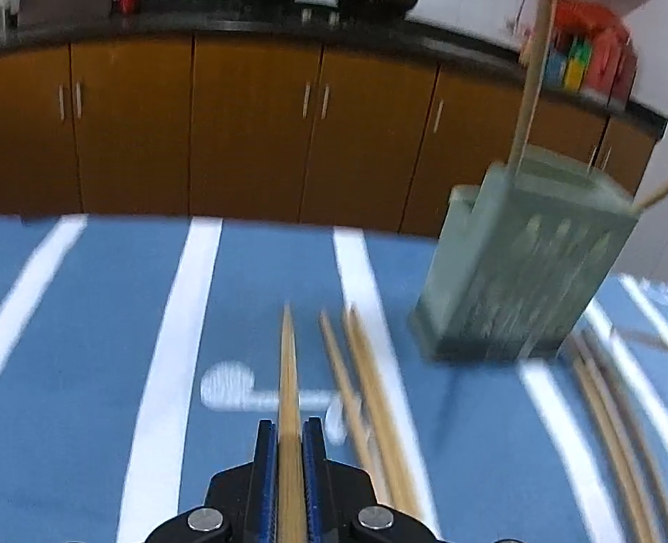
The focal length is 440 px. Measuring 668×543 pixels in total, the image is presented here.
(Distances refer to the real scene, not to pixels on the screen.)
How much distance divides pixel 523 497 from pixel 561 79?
208.0 cm

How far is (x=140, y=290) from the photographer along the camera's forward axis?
30.7 centimetres

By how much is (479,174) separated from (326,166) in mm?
581

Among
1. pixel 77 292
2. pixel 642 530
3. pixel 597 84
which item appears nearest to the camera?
pixel 642 530

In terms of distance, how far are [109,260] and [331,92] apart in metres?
1.128

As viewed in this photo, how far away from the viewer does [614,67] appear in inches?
60.02

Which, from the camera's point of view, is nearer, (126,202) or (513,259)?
(513,259)

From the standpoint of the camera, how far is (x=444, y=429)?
25.4cm

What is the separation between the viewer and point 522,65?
1805 mm

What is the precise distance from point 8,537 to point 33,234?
290 millimetres

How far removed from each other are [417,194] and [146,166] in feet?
3.094

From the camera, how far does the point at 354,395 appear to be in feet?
0.867

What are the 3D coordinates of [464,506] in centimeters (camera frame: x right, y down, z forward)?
(7.6, 12.6, 21.0)

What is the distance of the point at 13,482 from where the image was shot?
6.37 inches

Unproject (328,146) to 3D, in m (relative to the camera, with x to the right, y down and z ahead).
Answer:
(-0.013, -0.408, 1.402)

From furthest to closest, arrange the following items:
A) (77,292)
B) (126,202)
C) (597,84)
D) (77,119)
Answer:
(597,84) → (126,202) → (77,119) → (77,292)

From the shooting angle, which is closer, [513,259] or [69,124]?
[513,259]

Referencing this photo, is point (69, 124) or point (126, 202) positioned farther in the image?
point (126, 202)

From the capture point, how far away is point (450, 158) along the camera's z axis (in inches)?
59.03

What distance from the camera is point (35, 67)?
1.013 metres

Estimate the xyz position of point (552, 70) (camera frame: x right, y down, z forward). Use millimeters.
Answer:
(1039, -965, 1738)

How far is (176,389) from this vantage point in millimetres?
241
